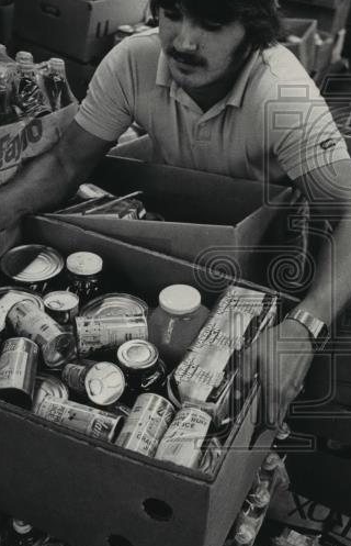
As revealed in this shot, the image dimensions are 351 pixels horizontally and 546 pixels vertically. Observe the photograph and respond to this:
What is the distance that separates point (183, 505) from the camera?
1.06 metres

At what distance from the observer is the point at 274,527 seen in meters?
1.84

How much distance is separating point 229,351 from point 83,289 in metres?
0.39

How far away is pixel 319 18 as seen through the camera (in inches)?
207

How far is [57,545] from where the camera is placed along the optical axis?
1.33 meters

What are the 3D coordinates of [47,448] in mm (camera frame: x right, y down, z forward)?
(-207, 284, 1136)

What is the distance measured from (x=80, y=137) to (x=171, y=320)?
679mm

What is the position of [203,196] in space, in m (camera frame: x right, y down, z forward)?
(0.07, -0.20, 1.82)

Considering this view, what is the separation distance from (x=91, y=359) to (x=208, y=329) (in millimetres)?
244

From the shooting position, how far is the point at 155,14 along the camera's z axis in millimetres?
1767

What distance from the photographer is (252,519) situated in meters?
1.53

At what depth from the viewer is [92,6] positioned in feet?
11.2

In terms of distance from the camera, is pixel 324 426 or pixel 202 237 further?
pixel 324 426

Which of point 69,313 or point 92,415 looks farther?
point 69,313

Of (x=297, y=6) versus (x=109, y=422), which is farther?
(x=297, y=6)

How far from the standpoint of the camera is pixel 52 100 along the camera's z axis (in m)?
1.96

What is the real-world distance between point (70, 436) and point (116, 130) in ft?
3.43

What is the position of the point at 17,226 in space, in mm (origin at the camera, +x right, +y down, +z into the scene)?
(-374, -108, 1653)

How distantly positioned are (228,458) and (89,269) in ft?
1.89

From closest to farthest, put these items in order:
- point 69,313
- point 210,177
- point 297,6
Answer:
point 69,313 → point 210,177 → point 297,6

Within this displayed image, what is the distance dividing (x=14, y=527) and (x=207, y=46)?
3.79 ft

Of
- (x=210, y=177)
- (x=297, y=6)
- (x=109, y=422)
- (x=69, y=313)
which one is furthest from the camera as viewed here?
(x=297, y=6)

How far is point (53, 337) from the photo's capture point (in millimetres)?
1382
